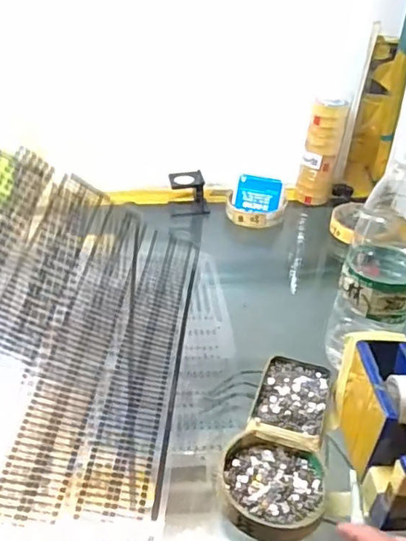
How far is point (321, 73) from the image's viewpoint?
833mm

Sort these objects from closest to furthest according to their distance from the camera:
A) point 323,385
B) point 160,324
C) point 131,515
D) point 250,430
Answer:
point 131,515 → point 250,430 → point 323,385 → point 160,324

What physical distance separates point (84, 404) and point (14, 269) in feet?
0.470

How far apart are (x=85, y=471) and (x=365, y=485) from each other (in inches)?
8.22

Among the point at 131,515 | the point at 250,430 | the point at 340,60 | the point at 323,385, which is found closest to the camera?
the point at 131,515

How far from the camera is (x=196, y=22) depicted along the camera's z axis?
33.28 inches

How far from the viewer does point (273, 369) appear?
50.8 centimetres

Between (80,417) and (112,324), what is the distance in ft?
0.354

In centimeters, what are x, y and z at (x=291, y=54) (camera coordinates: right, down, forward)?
(13.5, -33.0, 84.1)

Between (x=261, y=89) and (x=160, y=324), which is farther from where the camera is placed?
(x=261, y=89)

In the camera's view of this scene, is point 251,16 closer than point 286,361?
No

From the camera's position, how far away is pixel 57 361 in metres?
0.480

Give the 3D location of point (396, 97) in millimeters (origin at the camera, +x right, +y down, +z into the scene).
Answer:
(273, -244, 777)

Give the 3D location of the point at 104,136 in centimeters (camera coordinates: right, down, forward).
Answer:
(-15.4, -21.0, 85.9)

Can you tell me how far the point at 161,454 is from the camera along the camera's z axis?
17.11 inches

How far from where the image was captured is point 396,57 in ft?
2.471

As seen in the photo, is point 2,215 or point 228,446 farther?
point 2,215

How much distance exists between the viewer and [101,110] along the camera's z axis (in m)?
0.849

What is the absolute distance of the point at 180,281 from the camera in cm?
61.0

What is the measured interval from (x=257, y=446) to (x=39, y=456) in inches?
6.68

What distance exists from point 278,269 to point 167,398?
451 millimetres

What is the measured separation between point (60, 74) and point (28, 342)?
50.3 centimetres

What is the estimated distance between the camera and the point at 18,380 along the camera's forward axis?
0.453 m
